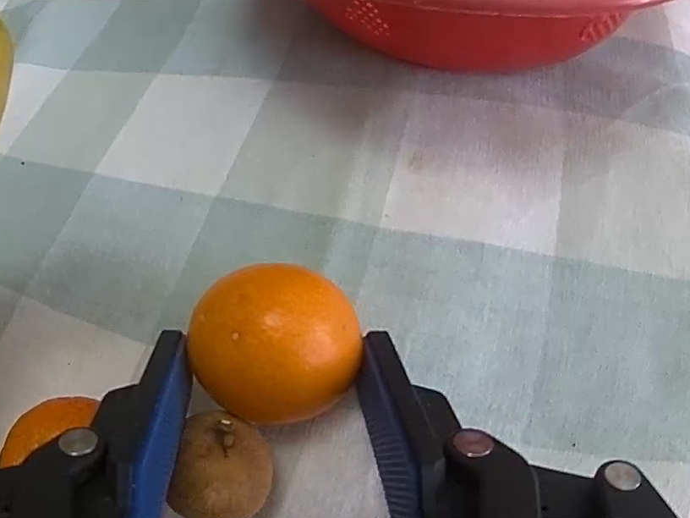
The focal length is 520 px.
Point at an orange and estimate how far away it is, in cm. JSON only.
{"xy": [272, 343], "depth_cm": 10.1}
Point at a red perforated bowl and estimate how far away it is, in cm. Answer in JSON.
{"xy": [550, 30], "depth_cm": 12.6}
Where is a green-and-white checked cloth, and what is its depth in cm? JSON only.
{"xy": [672, 251], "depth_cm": 11.7}
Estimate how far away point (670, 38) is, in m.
0.16
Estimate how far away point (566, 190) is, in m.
0.14
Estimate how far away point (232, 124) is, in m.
0.18
